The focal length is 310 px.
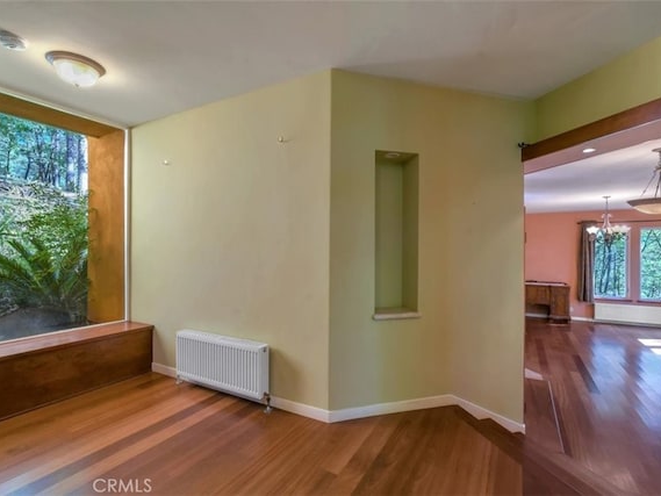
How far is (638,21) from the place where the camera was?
1834 millimetres

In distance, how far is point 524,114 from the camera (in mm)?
2846

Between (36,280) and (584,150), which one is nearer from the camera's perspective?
(584,150)

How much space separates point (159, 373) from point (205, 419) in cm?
121

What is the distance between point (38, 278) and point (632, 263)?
10.8 metres

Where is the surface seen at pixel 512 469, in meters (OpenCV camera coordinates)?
(1.10, 1.34, 1.89)

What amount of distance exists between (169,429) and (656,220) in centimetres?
990

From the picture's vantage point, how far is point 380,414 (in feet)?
8.22

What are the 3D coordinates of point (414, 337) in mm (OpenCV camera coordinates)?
(694, 742, 2592)

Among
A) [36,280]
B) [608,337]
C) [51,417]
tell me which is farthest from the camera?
[608,337]

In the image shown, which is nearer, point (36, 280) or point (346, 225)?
point (346, 225)

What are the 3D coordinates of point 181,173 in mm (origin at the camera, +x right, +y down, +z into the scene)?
(-1505, -753, 3176)

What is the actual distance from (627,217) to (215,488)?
967 centimetres

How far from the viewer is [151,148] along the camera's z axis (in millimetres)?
3399

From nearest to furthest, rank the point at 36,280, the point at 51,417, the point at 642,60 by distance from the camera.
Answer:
the point at 642,60 < the point at 51,417 < the point at 36,280

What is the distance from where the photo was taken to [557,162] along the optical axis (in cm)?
280

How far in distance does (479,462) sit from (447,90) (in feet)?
9.15

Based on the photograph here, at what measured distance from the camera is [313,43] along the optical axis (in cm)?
208

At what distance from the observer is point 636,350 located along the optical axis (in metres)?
5.56

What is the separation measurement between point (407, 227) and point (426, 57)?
1.29 m

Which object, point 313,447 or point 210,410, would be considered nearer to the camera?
point 313,447

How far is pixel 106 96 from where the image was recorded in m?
2.86

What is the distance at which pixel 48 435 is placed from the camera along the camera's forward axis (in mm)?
2248
